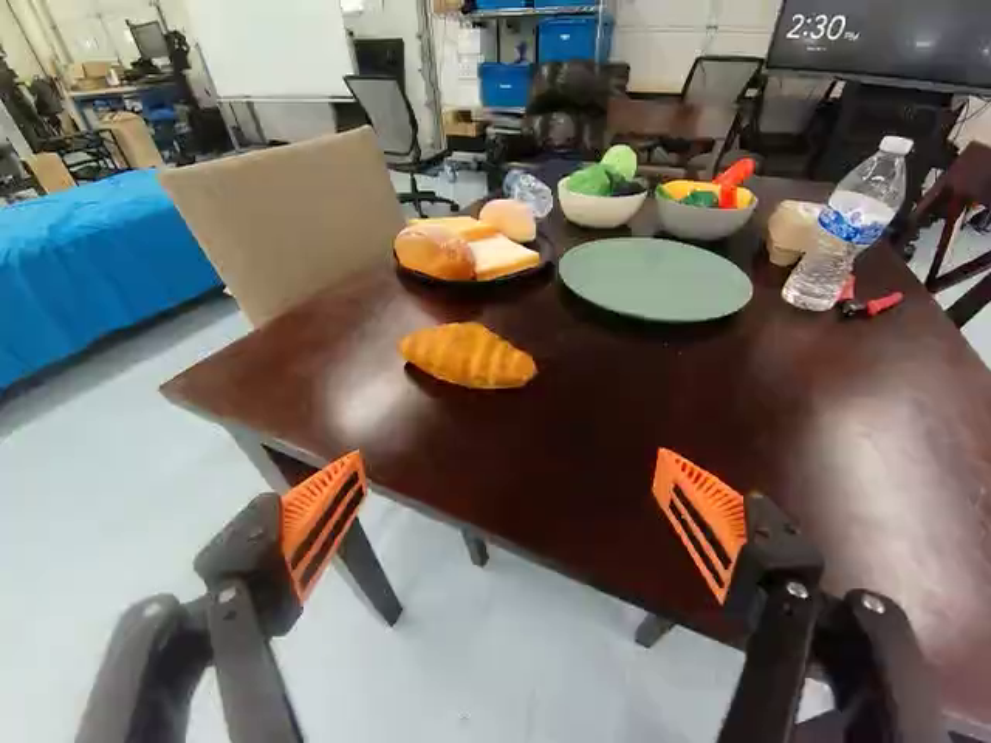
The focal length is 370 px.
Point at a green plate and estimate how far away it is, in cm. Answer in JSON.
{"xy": [658, 279], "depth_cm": 53.0}
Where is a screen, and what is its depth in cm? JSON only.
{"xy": [891, 37], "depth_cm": 201.0}
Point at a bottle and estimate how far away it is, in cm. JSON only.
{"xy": [852, 225], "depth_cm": 38.2}
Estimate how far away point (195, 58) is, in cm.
388.7
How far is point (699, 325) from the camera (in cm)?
44.7
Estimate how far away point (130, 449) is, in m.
1.15
